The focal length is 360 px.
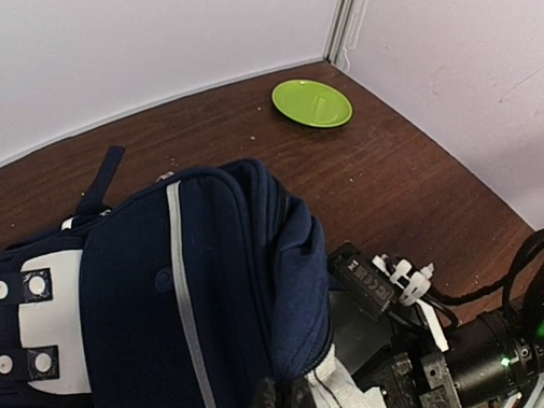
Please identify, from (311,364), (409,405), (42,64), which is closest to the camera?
(311,364)

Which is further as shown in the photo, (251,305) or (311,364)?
(251,305)

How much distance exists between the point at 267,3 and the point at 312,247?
64.5cm

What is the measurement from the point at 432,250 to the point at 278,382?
46.3 centimetres

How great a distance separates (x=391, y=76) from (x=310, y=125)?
0.957 feet

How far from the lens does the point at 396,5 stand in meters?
0.673

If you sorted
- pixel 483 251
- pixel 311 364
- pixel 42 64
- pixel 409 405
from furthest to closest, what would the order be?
pixel 483 251, pixel 42 64, pixel 409 405, pixel 311 364

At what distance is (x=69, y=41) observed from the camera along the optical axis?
447 mm

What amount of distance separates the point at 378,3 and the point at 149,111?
0.547 metres

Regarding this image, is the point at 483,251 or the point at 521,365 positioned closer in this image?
the point at 521,365

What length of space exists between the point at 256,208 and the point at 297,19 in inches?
26.88

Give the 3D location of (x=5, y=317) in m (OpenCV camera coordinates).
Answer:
(-0.220, 0.093, 0.234)

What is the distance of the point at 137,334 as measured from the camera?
208 millimetres

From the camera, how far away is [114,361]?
213mm

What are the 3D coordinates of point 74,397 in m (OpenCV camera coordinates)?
(-0.146, 0.142, 0.214)

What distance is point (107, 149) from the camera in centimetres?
52.5

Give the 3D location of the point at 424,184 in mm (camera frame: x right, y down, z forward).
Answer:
(261, -33, 583)

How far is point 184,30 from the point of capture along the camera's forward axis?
568 mm

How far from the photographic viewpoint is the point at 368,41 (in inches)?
30.50

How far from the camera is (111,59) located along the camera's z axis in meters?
0.517

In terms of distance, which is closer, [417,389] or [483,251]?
[417,389]

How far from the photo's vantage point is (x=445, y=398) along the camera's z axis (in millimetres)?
162

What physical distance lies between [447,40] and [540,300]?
2.141 feet
